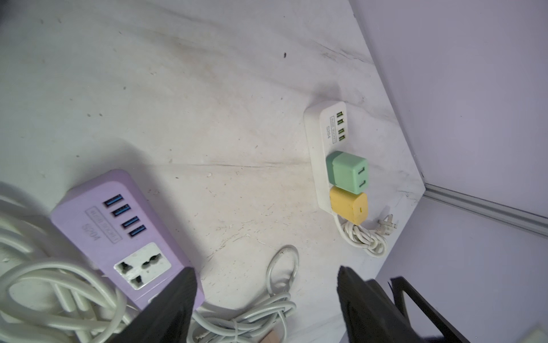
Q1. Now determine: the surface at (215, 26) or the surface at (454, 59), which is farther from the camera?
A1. surface at (454, 59)

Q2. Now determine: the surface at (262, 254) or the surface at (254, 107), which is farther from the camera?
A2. surface at (262, 254)

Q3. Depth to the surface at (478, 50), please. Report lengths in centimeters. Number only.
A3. 24.3

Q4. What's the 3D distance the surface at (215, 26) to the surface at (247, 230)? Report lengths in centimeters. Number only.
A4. 22.0

